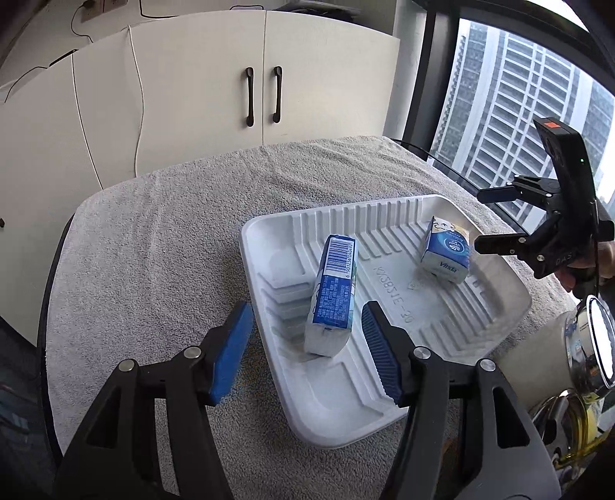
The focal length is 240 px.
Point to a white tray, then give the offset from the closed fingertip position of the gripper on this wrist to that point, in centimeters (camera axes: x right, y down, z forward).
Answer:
(500, 304), offset (22.6, 3.3, 6.9)

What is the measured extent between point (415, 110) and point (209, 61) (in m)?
0.572

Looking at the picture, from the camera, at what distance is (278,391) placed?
0.118 meters

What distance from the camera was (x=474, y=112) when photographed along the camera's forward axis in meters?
0.729

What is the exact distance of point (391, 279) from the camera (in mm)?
220

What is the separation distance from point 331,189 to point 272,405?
0.891 feet

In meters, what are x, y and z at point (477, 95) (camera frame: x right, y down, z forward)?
(0.756, -0.659, 0.673)

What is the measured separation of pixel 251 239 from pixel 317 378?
0.128m

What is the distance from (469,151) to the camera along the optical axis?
82.5 centimetres

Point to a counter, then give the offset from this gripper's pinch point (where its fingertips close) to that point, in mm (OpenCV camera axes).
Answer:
(162, 239), offset (-163, -43, 105)

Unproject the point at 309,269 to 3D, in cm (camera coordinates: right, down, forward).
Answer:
(0.4, 2.2, 22.1)

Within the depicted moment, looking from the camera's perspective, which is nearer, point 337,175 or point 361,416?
point 361,416

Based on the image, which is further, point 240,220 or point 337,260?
point 240,220

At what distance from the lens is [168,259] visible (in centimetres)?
21.6

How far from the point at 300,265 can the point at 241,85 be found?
395 mm

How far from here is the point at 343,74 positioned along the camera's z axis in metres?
0.458

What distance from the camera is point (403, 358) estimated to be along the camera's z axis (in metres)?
0.073

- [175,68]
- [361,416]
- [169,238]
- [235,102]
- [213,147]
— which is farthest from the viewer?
[213,147]

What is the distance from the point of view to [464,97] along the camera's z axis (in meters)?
0.745
